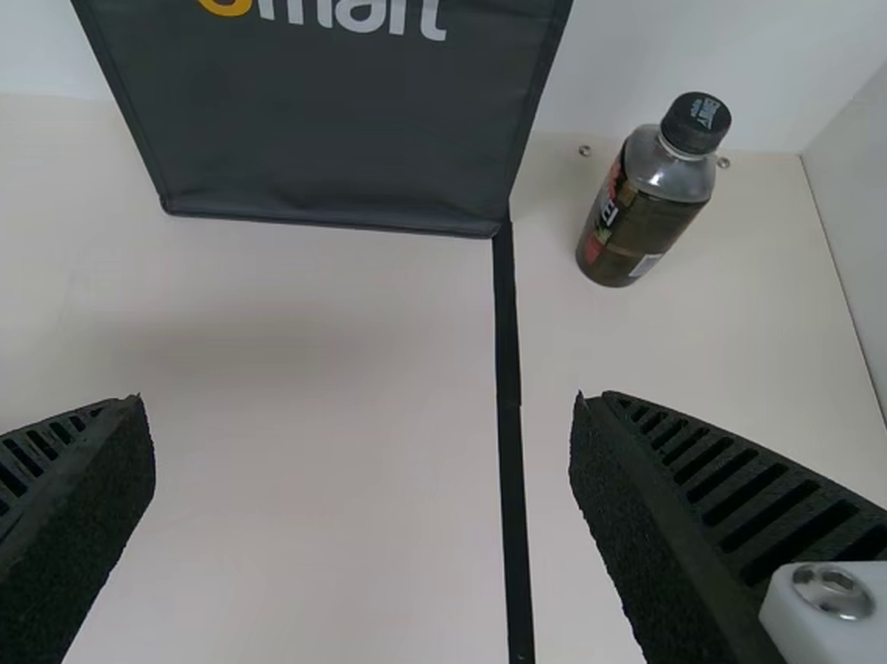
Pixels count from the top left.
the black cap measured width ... 1.6 inches.
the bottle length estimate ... 6.4 inches.
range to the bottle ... 16.7 inches.
